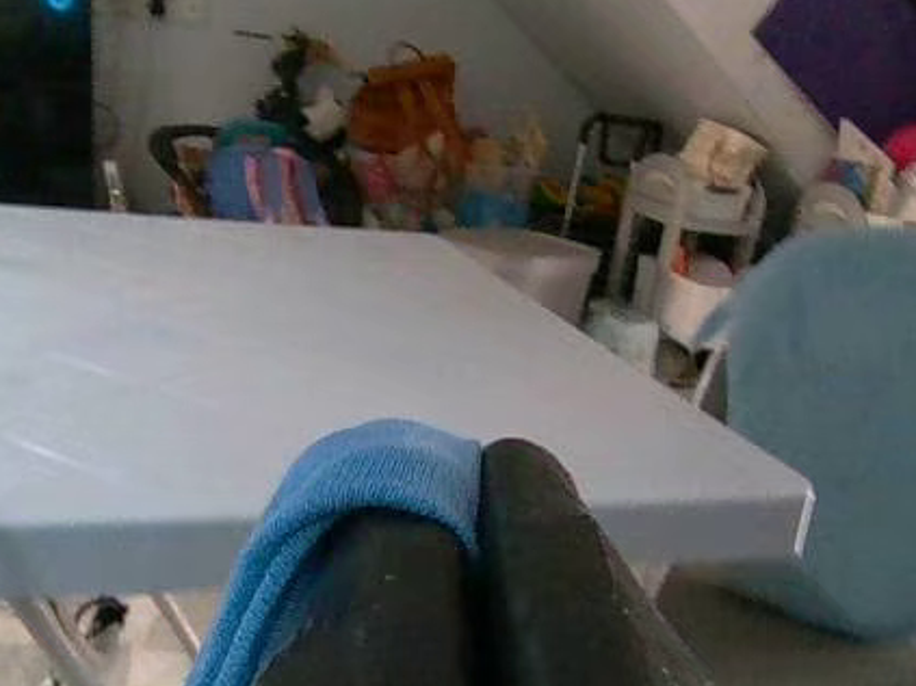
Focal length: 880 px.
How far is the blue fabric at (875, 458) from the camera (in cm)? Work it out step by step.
True size ~ 44.0 cm
Opposite edges: (875, 230), (875, 639)
Apparent size = 639 - 230 = 409 px
Depth = focal length * true size / apparent size = 880 * 44.0 / 409 = 94.7 cm
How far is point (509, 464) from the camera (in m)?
0.09
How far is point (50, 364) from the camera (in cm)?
54.2
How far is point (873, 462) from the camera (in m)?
0.91
